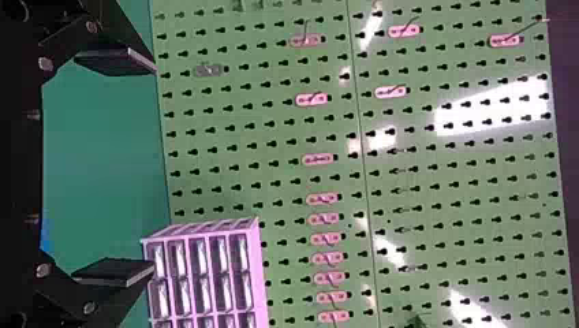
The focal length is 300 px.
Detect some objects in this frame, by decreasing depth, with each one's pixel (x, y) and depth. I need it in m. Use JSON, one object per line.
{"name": "pink pegboard hook", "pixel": [333, 279], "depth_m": 0.739}
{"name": "pink pegboard hook", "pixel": [317, 159], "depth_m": 0.738}
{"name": "pink pegboard hook", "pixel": [336, 297], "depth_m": 0.738}
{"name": "pink pegboard hook", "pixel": [331, 238], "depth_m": 0.738}
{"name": "pink pegboard hook", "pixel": [331, 258], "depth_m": 0.738}
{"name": "pink pegboard hook", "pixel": [327, 198], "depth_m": 0.738}
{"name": "pink pegboard hook", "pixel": [317, 219], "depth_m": 0.738}
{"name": "green pegboard", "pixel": [392, 137], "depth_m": 0.737}
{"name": "pink pegboard hook", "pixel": [400, 90], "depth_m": 0.736}
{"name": "pink pegboard hook", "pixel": [312, 38], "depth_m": 0.735}
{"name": "pink pegboard hook", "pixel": [408, 29], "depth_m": 0.735}
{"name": "pink pegboard hook", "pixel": [309, 99], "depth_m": 0.734}
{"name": "pink pegboard hook", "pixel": [499, 40], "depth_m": 0.734}
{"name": "pink storage organizer", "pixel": [208, 275], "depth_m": 0.582}

